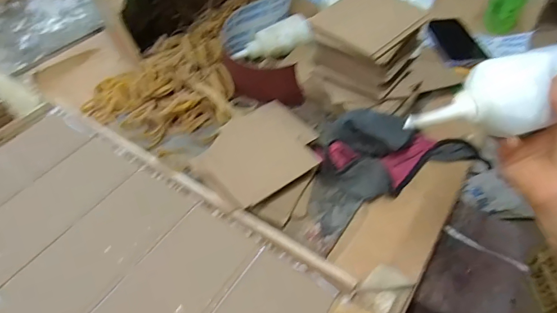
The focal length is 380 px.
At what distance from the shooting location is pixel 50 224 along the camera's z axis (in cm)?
49.9

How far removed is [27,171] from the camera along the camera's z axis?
565mm

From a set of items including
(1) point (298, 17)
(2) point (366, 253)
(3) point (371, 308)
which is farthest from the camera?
(1) point (298, 17)

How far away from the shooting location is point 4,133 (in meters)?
0.591

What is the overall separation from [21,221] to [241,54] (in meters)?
0.411

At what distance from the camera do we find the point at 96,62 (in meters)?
0.722

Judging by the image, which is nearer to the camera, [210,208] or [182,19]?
[210,208]

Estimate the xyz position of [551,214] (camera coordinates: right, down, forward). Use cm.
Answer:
(23.1, 4.9, 32.3)

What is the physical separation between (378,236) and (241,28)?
0.420 m

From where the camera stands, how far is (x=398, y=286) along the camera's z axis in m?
0.423

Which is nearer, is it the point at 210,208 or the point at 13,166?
the point at 210,208

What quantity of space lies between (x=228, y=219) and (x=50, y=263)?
21.2cm

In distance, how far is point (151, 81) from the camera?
572 mm

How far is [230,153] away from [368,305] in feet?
0.772

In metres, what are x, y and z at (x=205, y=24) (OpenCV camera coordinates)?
(-0.145, -0.261, 0.736)

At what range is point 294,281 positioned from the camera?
0.428m

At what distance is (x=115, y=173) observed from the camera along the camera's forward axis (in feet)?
1.798

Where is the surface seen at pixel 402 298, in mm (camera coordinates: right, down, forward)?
(134, 153, 421)

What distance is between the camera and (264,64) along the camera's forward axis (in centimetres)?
67.3

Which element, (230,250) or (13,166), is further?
(13,166)

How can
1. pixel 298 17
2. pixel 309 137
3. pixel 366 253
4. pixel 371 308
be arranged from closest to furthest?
pixel 371 308 → pixel 366 253 → pixel 309 137 → pixel 298 17

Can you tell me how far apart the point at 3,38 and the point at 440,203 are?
2.902 ft

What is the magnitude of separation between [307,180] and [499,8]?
509 millimetres
